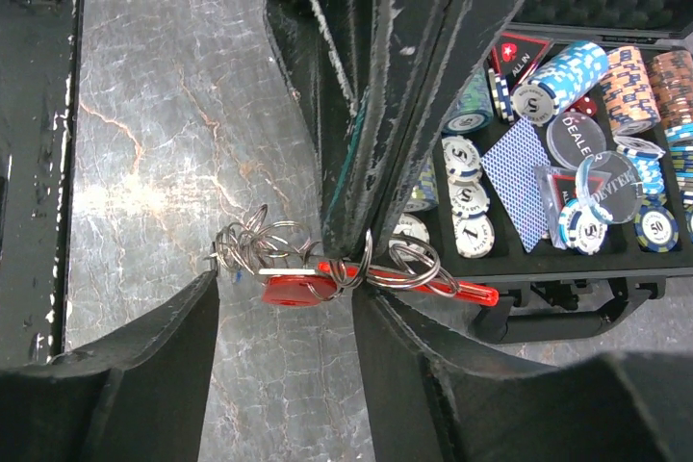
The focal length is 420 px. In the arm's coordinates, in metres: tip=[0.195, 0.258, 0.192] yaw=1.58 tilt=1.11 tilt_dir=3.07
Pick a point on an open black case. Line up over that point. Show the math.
Open black case: pixel (577, 276)
Where the gripper would land: (248, 302)
Offset right in the picture: about 0.240 m
Offset up in the picture: about 0.018 m
Picture right, in the arm's axes = (cos(yaw), sin(yaw)) = (cos(1.58), sin(1.58)) = (-0.009, 1.000)
Picture up, in the arm's axes = (-sin(yaw), cos(yaw)) = (-1.000, -0.009)
Move = offset right * picture right + offset up * picture up = 0.240 * (-0.009, 1.000) + 0.018 * (-1.000, -0.009) = (-0.020, 0.240) m
Goal = tip + move = (0.195, 0.258) + (-0.020, 0.240) = (0.175, 0.498) m
Distance to move = sqrt((-0.020)^2 + 0.240^2) = 0.241 m
Lined up to begin with (within 0.02 m)? 0.241 >= 0.02, so no
